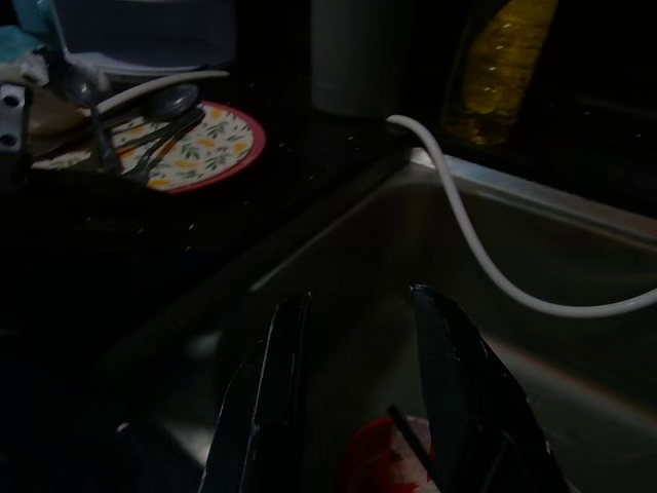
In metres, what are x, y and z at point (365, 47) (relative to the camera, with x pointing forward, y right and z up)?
(0.413, 0.041, 0.192)

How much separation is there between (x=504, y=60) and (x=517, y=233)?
0.550 feet

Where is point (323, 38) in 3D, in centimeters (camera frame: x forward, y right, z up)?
(42.8, -0.1, 20.9)

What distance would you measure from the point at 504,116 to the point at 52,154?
411 mm

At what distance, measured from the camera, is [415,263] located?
1.472ft

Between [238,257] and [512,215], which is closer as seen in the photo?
[238,257]

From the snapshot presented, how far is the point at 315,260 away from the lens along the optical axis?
1.119ft

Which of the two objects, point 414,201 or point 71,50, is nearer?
point 414,201

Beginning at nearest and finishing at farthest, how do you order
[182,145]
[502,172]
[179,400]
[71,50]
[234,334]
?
1. [179,400]
2. [234,334]
3. [182,145]
4. [502,172]
5. [71,50]

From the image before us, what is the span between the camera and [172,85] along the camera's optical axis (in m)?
0.430

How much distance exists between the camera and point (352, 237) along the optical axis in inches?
15.00

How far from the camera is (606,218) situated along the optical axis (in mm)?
362

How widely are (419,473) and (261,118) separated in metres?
0.367

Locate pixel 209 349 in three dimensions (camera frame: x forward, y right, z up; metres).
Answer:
(0.244, -0.067, -0.063)

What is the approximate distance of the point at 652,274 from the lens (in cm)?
35.4

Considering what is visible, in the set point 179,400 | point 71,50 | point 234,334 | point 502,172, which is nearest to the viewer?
point 179,400

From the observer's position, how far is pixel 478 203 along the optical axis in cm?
41.0

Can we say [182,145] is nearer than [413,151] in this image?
Yes

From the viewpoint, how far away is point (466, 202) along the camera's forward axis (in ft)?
1.363

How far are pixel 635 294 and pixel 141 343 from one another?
1.311ft

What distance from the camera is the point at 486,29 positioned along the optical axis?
40.2 centimetres

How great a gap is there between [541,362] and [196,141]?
0.404 metres

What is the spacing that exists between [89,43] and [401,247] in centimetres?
48.6
